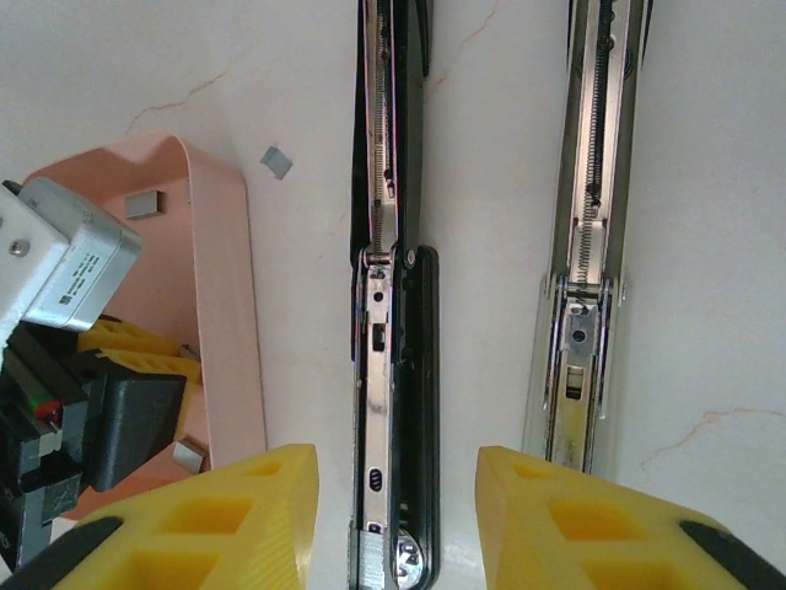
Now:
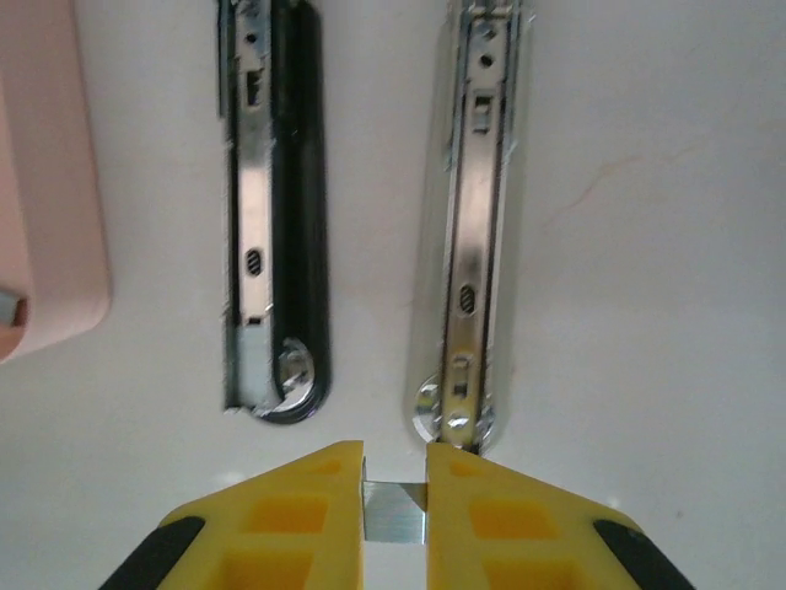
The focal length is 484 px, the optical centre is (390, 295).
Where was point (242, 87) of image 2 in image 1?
[370, 336]
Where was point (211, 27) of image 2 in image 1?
[349, 257]
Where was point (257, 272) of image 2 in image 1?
[378, 487]
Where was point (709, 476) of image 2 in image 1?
out of view
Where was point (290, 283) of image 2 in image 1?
[406, 484]
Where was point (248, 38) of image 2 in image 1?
[376, 296]
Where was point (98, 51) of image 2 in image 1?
[265, 270]
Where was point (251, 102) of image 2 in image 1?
[376, 348]
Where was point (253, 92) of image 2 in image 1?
[378, 340]
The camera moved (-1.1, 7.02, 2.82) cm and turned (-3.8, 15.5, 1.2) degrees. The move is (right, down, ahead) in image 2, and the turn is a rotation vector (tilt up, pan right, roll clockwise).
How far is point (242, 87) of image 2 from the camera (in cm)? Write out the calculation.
In image 1: (370, 336)
Lens distortion: small
With the camera's turn undone = (370, 336) rotated by (3.8, -15.5, -1.2) degrees = (235, 307)
Disparity in y = 307 − 87 = 220 px
Pixels from centre = 307 − 295 = 12 px
Depth = (focal length × move down − pixels from centre × move ahead) / disparity = (484 × 7.02 − 12 × 2.82) / 220 = (3397.68 − 33.84) / 220 = 3363.84 / 220 = 15.3 cm
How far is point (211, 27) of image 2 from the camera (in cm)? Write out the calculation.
In image 1: (349, 257)
Lens distortion: small
With the camera's turn undone = (349, 257) rotated by (3.8, -15.5, -1.2) degrees = (208, 223)
Disparity in y = 223 − 27 = 196 px
Pixels from centre = 223 − 295 = -72 px
Depth = (focal length × move down − pixels from centre × move ahead) / disparity = (484 × 7.02 − (-72) × 2.82) / 196 = (3397.68 − (-203.04)) / 196 = 3600.72 / 196 = 18.4 cm
